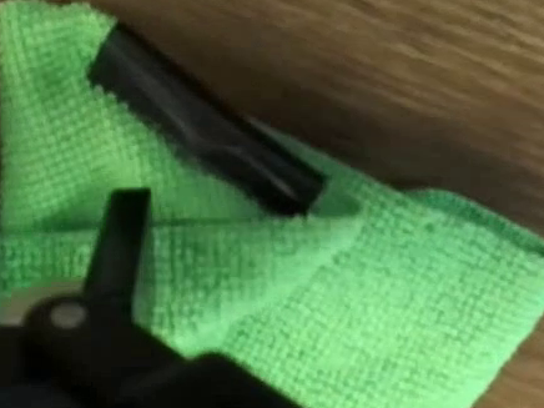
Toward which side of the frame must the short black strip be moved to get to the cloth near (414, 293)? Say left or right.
right
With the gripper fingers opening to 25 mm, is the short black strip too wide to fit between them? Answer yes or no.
no
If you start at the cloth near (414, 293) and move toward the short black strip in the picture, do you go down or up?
up
